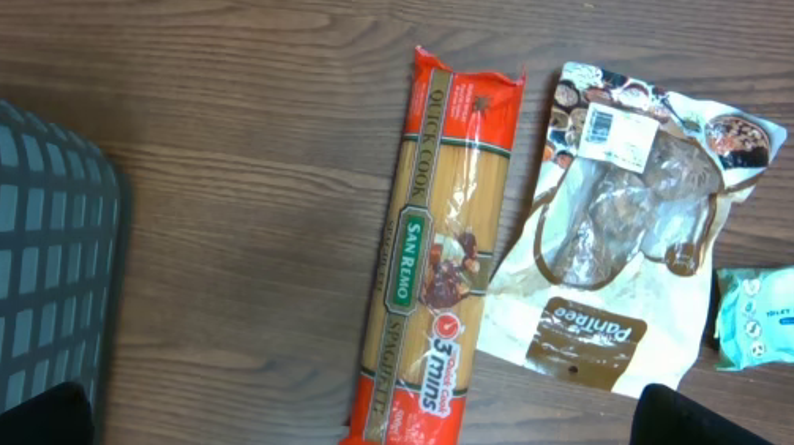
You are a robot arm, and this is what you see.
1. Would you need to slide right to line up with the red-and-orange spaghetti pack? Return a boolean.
True
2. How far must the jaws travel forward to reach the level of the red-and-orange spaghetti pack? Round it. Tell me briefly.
It's 10 inches.
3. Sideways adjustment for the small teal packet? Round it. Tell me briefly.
My estimate is 12 inches right.
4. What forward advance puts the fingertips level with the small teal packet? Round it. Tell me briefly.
9 inches in the pointing direction.
